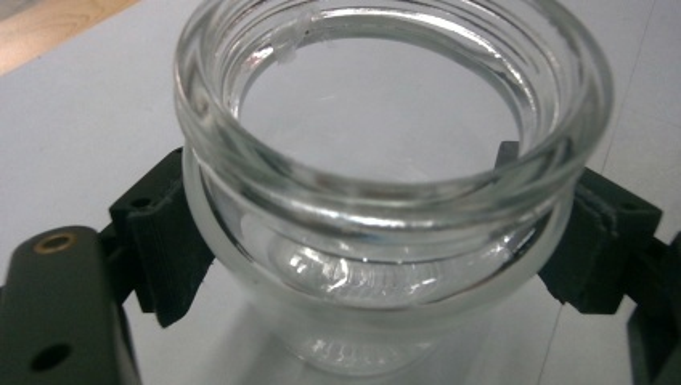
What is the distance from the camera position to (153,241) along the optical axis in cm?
7.2

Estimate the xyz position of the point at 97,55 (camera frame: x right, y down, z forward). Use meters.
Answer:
(-0.148, -0.084, 0.210)

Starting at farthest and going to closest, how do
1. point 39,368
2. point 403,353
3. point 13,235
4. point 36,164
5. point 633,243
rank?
point 36,164
point 13,235
point 403,353
point 633,243
point 39,368

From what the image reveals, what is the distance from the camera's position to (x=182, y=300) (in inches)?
3.11

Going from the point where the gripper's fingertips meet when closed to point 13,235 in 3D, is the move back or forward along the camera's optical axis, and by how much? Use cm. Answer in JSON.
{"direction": "forward", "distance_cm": 3.8}

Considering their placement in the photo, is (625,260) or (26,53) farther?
(26,53)

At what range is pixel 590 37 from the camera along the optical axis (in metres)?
0.20

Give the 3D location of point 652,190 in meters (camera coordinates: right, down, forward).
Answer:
(0.142, -0.001, 0.158)

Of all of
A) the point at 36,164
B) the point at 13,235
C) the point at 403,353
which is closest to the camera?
the point at 403,353

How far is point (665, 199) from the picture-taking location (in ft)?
0.51

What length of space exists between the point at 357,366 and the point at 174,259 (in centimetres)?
6.1

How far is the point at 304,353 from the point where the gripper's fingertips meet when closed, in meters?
0.06

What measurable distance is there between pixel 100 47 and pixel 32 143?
0.258 ft

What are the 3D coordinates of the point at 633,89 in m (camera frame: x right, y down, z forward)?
(0.166, -0.059, 0.196)

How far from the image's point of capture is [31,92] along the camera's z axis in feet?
0.63

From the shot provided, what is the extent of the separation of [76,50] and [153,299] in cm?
21.4

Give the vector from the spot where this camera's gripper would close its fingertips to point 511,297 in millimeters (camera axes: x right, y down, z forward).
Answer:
(60, 44, 23)

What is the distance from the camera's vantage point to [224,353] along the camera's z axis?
0.12 m

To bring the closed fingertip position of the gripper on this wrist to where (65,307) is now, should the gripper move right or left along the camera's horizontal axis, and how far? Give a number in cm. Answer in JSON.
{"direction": "left", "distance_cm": 4.7}

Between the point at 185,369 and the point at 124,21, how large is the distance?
0.23 meters

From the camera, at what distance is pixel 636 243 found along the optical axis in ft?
0.22

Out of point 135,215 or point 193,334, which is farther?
point 193,334

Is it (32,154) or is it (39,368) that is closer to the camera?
(39,368)

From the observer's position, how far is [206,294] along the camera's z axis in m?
0.13

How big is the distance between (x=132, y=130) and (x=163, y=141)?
0.02 m

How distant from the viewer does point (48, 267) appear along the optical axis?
0.197 ft

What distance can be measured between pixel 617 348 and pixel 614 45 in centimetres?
19.3
